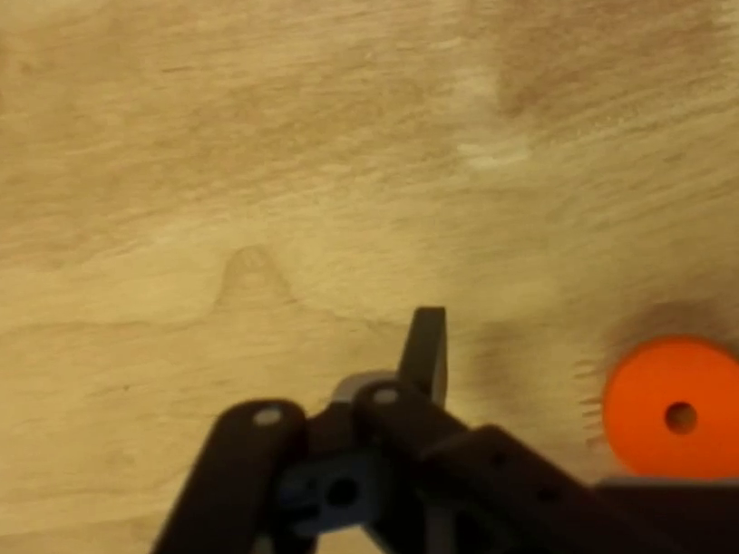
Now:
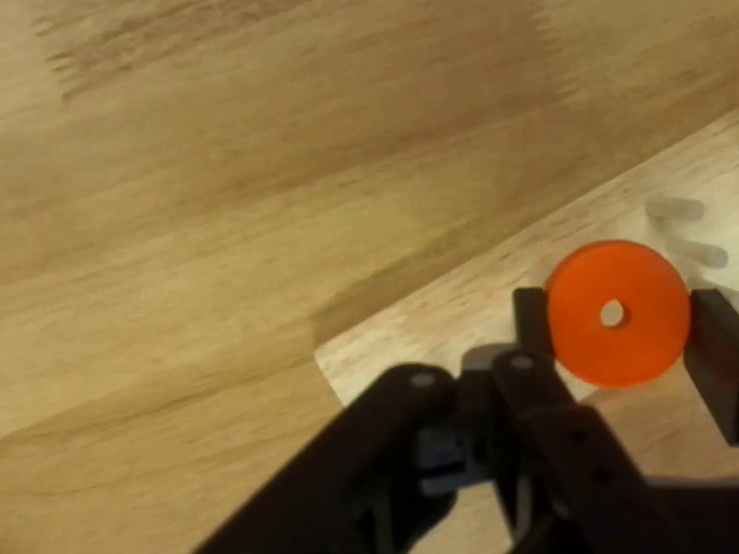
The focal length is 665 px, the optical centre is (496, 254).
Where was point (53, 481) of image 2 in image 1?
out of view
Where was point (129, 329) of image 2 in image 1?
out of view
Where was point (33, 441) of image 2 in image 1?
out of view
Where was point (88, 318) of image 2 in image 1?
out of view
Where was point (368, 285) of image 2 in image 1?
out of view
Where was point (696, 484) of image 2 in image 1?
on the gripper
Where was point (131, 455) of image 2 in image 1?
out of view
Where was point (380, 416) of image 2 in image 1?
on the gripper
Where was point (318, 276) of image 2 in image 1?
out of view
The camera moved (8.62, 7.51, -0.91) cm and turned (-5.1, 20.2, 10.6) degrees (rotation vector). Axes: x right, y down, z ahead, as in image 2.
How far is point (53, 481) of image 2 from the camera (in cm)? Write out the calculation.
Same point in image 1: out of view, so can't triangulate
Estimated depth ≈ 19.1 cm
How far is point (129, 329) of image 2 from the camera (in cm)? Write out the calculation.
Same point in image 1: out of view, so can't triangulate
Estimated depth ≈ 18.9 cm
